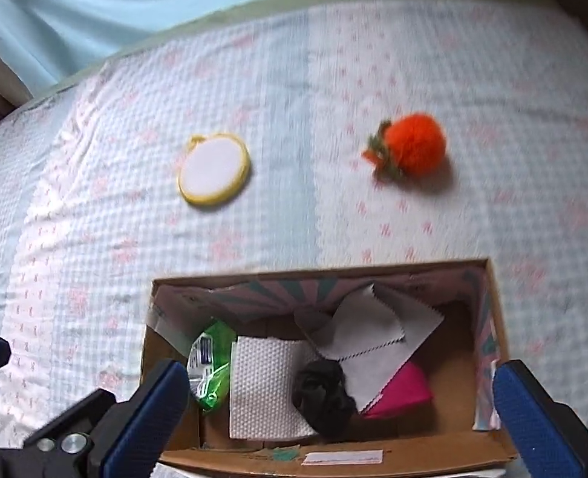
Now find how far the fuzzy orange pom-pom at (416, 144) is from the black scrunchie at (323, 394). Measure in millimeters.
278 millimetres
which of the fuzzy orange pom-pom at (416, 144) and the point at (311, 12) does the camera see from farther away
the point at (311, 12)
Looking at this photo, what's the depth of the bedspread at (579, 222) (millimeters)?
342 millimetres
Which has the lower depth value, the cardboard box at (337, 467) or the black scrunchie at (323, 394)?
the cardboard box
Assess if the point at (123, 313) is at a larger distance from the camera than the point at (72, 13). Return a boolean.
false
quick check: the point at (242, 353) or the point at (32, 363) closer to cam?
the point at (242, 353)
